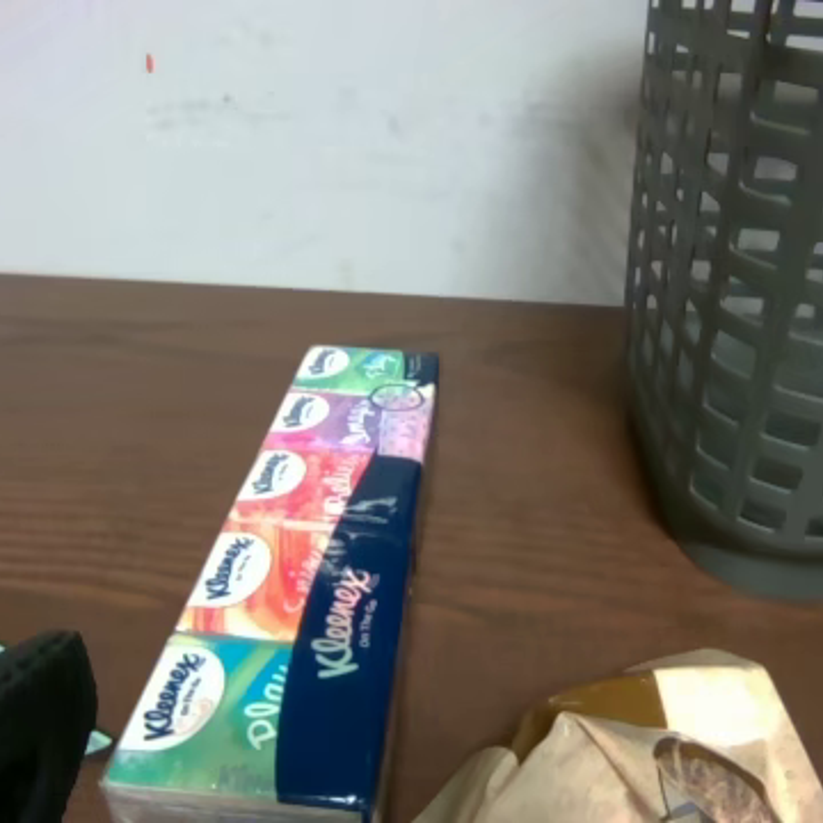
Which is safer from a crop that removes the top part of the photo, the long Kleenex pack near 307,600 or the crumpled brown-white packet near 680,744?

The crumpled brown-white packet.

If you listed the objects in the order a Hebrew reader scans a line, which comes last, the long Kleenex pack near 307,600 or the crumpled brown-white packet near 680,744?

The long Kleenex pack.

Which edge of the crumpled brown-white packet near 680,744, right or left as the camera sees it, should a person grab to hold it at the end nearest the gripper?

Left.

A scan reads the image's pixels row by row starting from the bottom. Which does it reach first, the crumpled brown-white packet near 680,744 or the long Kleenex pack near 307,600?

The crumpled brown-white packet.

